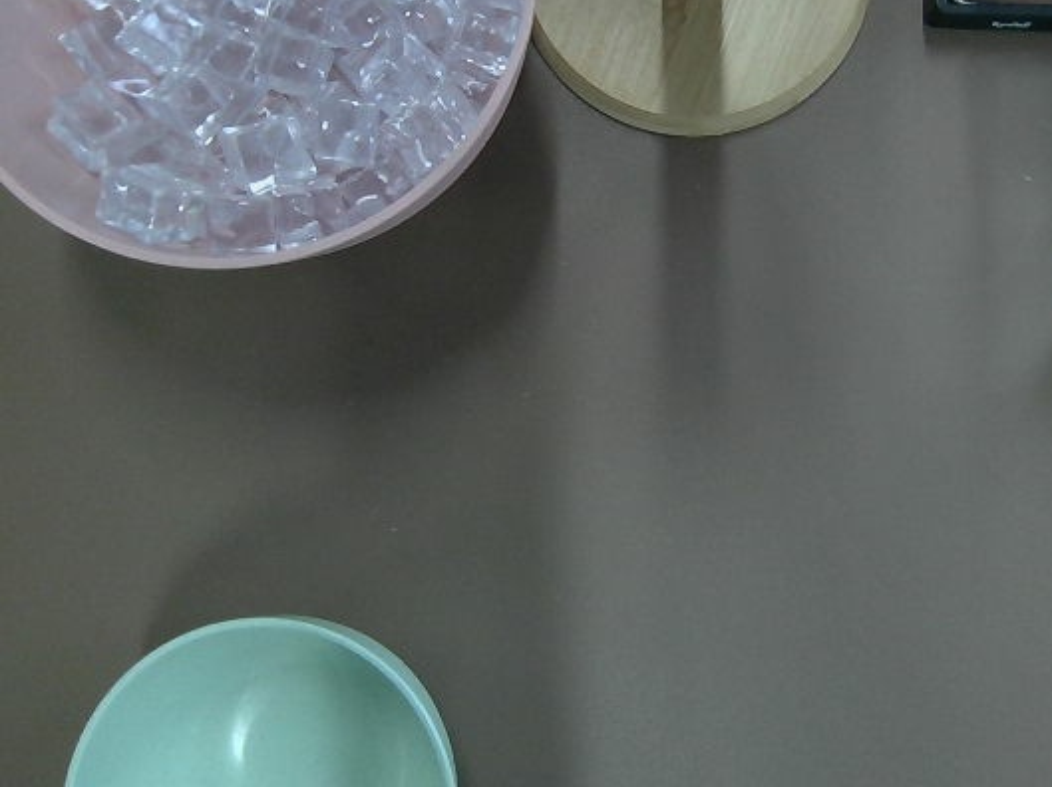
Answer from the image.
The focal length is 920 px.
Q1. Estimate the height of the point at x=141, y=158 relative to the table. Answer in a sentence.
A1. Relative to the table, the height of the point at x=141, y=158 is 2.5 inches.

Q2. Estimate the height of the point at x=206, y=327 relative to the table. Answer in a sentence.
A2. The point at x=206, y=327 is 0.0 inches above the table.

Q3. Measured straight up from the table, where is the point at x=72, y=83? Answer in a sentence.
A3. Relative to the table, the height of the point at x=72, y=83 is 2.2 inches.

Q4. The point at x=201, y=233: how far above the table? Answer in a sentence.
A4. Relative to the table, the height of the point at x=201, y=233 is 3.0 inches.

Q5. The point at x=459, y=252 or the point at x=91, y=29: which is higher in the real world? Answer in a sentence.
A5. Of the point at x=459, y=252 and the point at x=91, y=29, the point at x=91, y=29 is higher.

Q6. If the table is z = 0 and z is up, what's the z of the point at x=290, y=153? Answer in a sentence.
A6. Relative to the table, the height of the point at x=290, y=153 is 2.4 inches.

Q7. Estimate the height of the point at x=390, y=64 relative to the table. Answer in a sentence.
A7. The point at x=390, y=64 is 2.4 inches above the table.

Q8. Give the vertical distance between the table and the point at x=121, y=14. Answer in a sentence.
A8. Relative to the table, the height of the point at x=121, y=14 is 2.1 inches.

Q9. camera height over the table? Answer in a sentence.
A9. The lens's height over the table is 15.0 inches.

